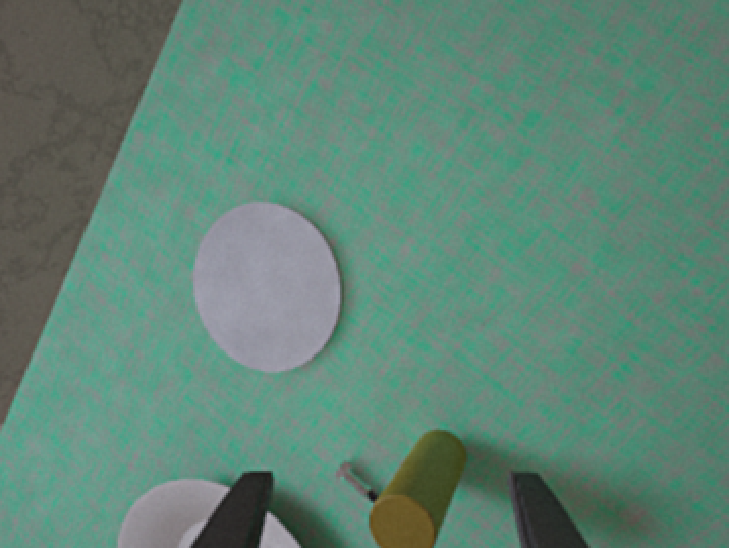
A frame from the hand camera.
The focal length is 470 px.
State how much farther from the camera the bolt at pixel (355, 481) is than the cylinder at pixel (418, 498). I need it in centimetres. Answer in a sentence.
Compared with the cylinder at pixel (418, 498), the bolt at pixel (355, 481) is farther from the lens by 7.3 cm.
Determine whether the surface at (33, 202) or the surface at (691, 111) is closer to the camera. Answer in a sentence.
For the surface at (33, 202) versus the surface at (691, 111), closer to the camera is the surface at (691, 111).
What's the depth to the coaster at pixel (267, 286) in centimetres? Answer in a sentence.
The coaster at pixel (267, 286) lies at roughly 25.3 cm from the camera.
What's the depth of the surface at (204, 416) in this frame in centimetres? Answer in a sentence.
The z-distance from the camera to the surface at (204, 416) is 28.0 cm.
